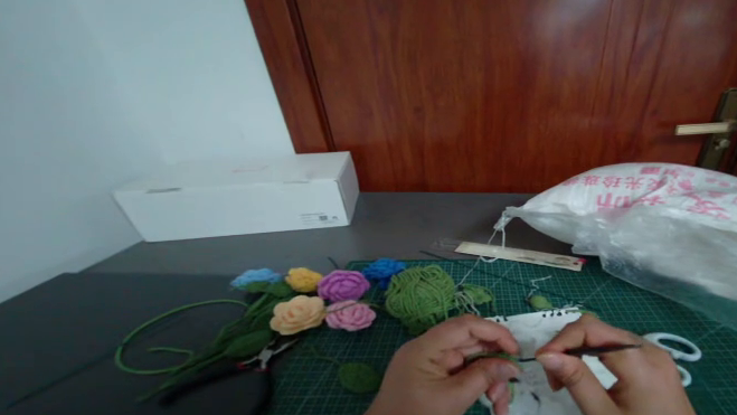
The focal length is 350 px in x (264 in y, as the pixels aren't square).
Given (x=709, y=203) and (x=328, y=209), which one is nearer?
(x=709, y=203)

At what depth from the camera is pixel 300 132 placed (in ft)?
2.91

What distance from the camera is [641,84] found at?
1.949 ft

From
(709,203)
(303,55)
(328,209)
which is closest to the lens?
(709,203)

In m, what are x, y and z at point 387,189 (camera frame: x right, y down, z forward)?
(0.048, -0.058, 0.929)

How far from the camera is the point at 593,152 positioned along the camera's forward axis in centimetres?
70.2

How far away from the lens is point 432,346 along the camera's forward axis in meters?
0.23

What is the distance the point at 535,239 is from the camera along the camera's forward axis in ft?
1.71

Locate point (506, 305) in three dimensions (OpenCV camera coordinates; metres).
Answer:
(0.167, 0.164, 0.412)

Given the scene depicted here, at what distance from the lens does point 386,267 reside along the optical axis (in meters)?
0.51

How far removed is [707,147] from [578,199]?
0.51 m

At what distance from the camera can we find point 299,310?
1.472 feet

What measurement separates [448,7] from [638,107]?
1.493ft

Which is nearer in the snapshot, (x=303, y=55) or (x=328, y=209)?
(x=328, y=209)

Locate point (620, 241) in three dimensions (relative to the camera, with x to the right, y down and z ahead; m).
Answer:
(0.250, 0.047, 0.305)

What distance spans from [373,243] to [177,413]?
365 mm

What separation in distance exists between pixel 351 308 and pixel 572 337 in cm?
28.1

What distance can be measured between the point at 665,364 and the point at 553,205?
29.8 cm

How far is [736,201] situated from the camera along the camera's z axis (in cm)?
30.4

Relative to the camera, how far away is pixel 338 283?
461mm

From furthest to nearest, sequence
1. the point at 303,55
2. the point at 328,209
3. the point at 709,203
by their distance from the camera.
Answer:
the point at 303,55 > the point at 328,209 > the point at 709,203

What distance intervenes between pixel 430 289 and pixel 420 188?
1.778 feet
